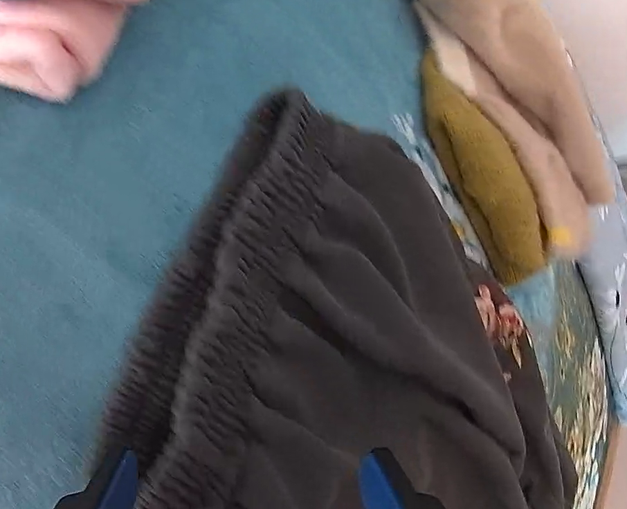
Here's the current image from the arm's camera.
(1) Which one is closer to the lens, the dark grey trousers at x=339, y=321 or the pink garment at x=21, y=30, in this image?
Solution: the pink garment
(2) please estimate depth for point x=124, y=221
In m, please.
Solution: 0.197m
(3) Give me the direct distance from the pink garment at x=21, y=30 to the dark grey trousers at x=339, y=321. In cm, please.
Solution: 20.5cm
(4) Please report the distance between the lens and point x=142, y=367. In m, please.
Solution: 0.172m
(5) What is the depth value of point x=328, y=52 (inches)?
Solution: 13.0in
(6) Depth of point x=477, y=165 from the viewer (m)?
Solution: 0.359m
